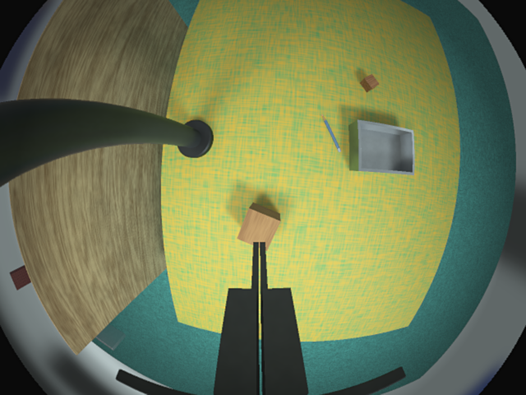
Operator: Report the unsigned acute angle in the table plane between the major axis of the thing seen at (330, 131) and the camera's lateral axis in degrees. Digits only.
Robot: 64
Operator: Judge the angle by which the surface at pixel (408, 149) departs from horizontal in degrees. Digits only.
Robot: 89
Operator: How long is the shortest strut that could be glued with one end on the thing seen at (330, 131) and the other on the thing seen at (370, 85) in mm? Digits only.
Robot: 144
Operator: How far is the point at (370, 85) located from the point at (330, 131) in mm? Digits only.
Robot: 160
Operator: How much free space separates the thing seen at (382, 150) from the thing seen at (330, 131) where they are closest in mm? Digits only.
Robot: 22
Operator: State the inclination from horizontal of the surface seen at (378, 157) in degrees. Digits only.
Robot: 0
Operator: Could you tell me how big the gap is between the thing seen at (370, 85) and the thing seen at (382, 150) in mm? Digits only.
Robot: 93
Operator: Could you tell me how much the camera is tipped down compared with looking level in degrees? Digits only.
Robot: 80
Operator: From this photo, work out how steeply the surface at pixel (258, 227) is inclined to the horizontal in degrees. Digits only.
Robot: 0
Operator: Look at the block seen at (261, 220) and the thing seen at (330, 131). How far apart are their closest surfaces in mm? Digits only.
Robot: 192
